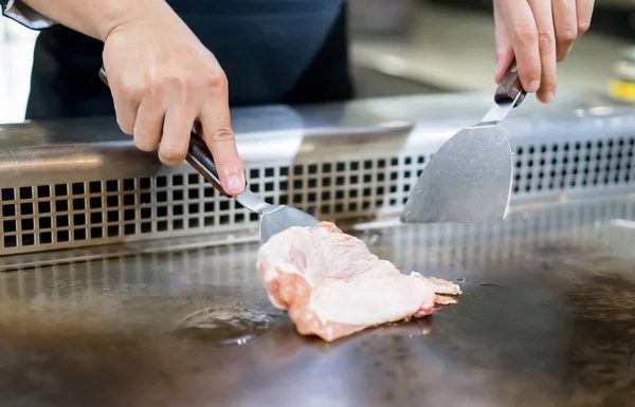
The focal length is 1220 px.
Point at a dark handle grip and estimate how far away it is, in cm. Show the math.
Position in the image: (195, 154)
Edge pixels: (102, 67), (231, 196)
Span in the image = sqrt((231 - 102)^2 + (196 - 67)^2) = 182 px
Physical span ≈ 12.7 cm
Distance from the camera = focal length * physical span / span in the image = 1220 * 12.7 / 182 = 85.1 cm
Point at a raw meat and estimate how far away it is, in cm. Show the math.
Position in the image: (341, 283)
Edge pixels: (258, 264), (453, 302)
Span in the image = sqrt((453 - 258)^2 + (302 - 264)^2) = 199 px
Physical span ≈ 13.4 cm
Distance from the camera = focal length * physical span / span in the image = 1220 * 13.4 / 199 = 82.2 cm
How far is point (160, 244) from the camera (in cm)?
94.5
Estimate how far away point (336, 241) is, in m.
0.869
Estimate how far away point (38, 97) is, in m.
1.084
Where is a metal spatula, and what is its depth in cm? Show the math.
Position in the image: (248, 197)
Edge pixels: (100, 76), (311, 226)
Span in the image = sqrt((311 - 100)^2 + (226 - 76)^2) = 259 px
Physical span ≈ 18.5 cm
Distance from the camera = focal length * physical span / span in the image = 1220 * 18.5 / 259 = 87.1 cm
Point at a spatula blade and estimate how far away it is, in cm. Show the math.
Position in the image: (465, 180)
Edge pixels: (402, 222), (508, 143)
Span in the image = sqrt((508 - 402)^2 + (222 - 143)^2) = 132 px
Physical span ≈ 9.8 cm
Distance from the camera = focal length * physical span / span in the image = 1220 * 9.8 / 132 = 90.6 cm
